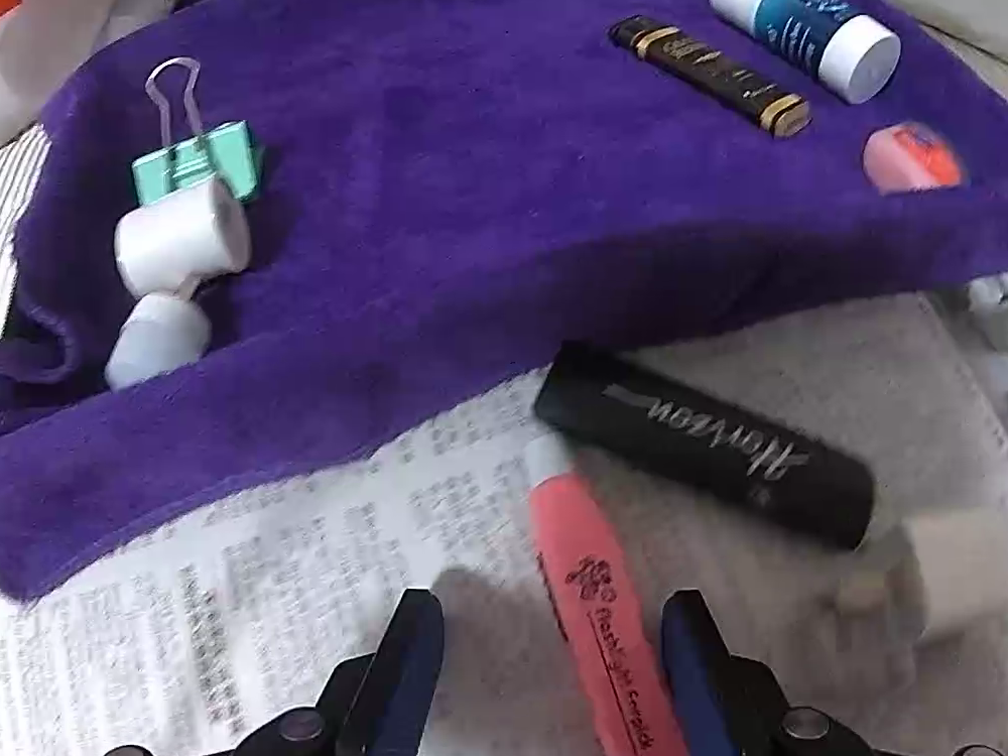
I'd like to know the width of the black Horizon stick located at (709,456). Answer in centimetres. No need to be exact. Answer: 2 cm
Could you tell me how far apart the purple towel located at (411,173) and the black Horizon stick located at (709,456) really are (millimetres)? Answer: 120 mm
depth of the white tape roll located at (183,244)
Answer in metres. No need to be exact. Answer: 0.14 m
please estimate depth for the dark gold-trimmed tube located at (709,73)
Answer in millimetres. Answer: 182 mm
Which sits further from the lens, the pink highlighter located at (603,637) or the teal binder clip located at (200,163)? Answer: The teal binder clip
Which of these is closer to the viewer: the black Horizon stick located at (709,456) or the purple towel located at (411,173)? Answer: The black Horizon stick
